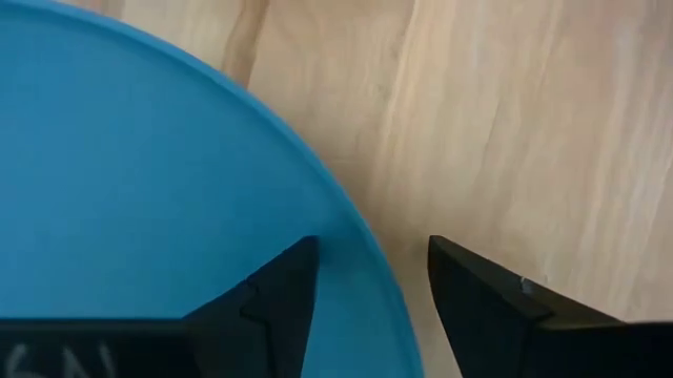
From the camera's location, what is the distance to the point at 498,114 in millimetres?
108

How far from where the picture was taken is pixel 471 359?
0.256ft

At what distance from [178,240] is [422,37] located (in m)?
0.103

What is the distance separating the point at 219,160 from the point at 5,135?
7.1cm

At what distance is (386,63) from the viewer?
0.108 meters

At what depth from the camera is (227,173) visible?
0.357 ft

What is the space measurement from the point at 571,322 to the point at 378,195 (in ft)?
0.207

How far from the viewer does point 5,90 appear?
108 millimetres

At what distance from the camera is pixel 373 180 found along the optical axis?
0.359ft

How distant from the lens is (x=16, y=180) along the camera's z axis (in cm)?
11.1

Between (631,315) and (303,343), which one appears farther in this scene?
(631,315)

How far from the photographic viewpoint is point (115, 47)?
0.106m

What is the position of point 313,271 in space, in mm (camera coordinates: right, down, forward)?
(-7, 22, 94)

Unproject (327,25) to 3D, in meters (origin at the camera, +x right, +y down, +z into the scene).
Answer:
(-0.003, -0.053, 0.108)

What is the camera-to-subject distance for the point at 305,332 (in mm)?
87

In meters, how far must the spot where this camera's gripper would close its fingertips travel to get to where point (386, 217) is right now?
0.011

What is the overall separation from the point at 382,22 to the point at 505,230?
7.7 cm

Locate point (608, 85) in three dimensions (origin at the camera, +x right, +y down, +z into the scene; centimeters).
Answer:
(8.5, -3.3, 10.6)

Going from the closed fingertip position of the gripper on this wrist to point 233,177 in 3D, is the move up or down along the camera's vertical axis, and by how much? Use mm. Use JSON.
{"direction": "up", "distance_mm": 23}

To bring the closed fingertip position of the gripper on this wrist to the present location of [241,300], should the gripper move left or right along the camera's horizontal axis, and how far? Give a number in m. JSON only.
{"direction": "left", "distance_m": 0.029}

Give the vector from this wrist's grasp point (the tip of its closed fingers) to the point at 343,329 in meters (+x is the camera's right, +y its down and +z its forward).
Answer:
(-0.009, 0.026, 0.000)

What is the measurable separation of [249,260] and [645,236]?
12.7cm

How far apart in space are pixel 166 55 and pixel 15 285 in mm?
93

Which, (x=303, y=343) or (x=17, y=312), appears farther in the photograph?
(x=17, y=312)
